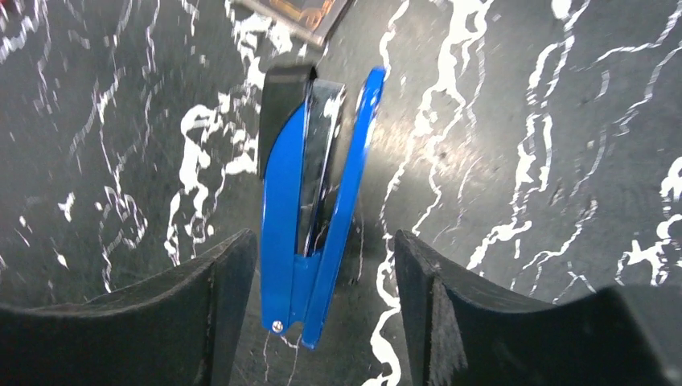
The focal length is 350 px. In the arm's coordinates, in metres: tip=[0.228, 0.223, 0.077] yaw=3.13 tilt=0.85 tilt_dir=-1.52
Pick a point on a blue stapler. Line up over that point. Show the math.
Blue stapler: pixel (304, 231)
Spot straight below the gripper: (331, 227)
Error right in the image ~ -0.015 m
Error up in the image ~ -0.003 m
Image right, in the arm's axes = (cos(yaw), sin(yaw)) = (cos(3.13), sin(3.13)) = (-1.000, 0.012)
Image up, in the arm's axes = (-sin(yaw), cos(yaw)) = (-0.012, -1.000)
Move = error right * image right + error up * image up = -0.015 * (-1.000, 0.012) + (-0.003) * (-0.012, -1.000) = (0.015, 0.003) m
New position = tip + move = (0.228, 0.223) + (0.015, 0.003) = (0.243, 0.226) m
Length of the move = sqrt(0.015**2 + 0.003**2) = 0.015 m
Lined up to begin with (within 0.02 m)? 0.015 < 0.02, so yes
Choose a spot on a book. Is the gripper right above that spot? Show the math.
Book: pixel (306, 24)
Spot straight below the gripper: (331, 227)
Error right in the image ~ -0.013 m
Error up in the image ~ 0.113 m
Image right, in the arm's axes = (cos(yaw), sin(yaw)) = (cos(3.13), sin(3.13)) = (-1.000, 0.012)
Image up, in the arm's axes = (-sin(yaw), cos(yaw)) = (-0.012, -1.000)
Move = error right * image right + error up * image up = -0.013 * (-1.000, 0.012) + 0.113 * (-0.012, -1.000) = (0.012, -0.113) m
New position = tip + move = (0.228, 0.223) + (0.012, -0.113) = (0.240, 0.110) m
Length of the move = sqrt(0.012**2 + (-0.113)**2) = 0.114 m
Lined up (within 0.02 m)? 0.114 >= 0.02, so no
